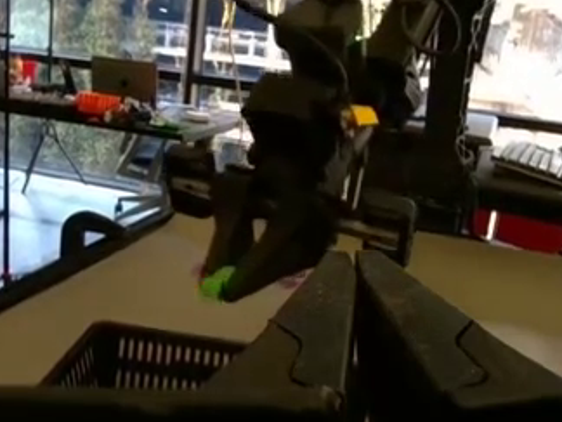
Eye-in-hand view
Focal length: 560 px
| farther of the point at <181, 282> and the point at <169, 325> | the point at <181, 282> |
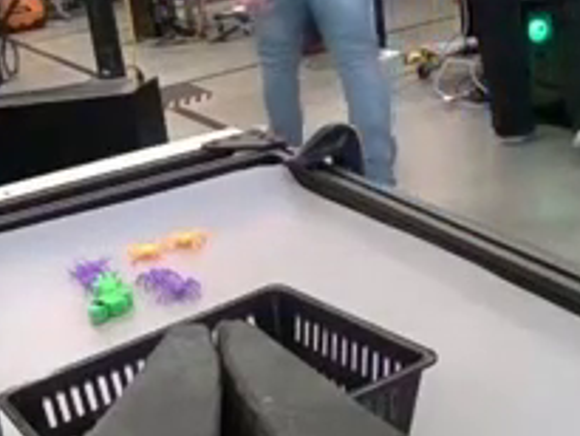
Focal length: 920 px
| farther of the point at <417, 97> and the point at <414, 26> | the point at <414, 26> |
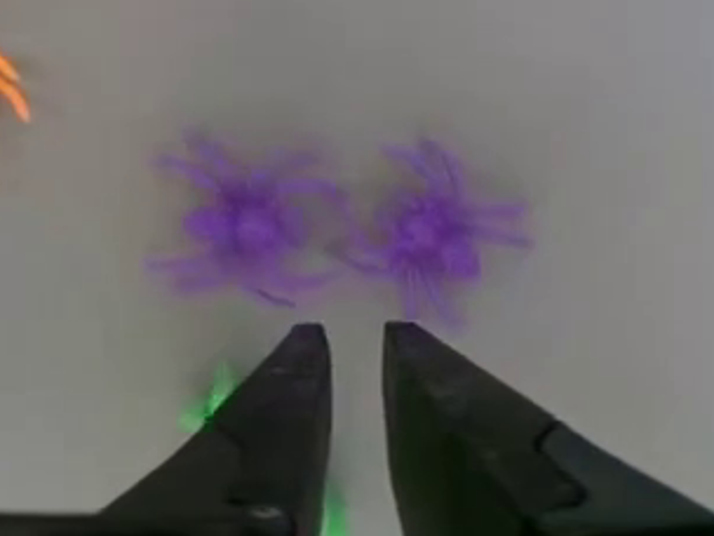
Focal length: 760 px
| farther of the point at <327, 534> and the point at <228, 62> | the point at <327, 534> |
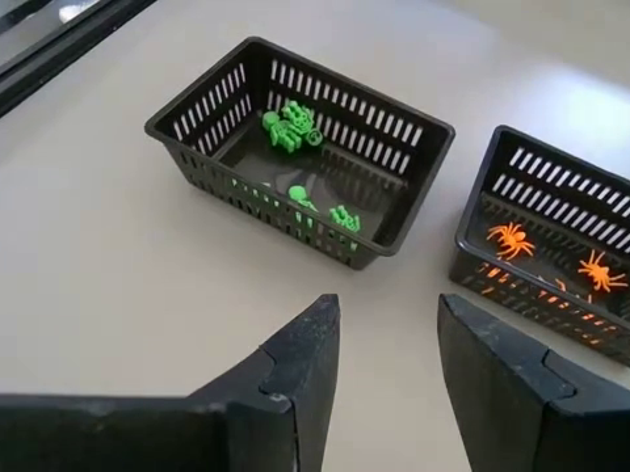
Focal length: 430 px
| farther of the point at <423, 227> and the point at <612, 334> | the point at <423, 227> |
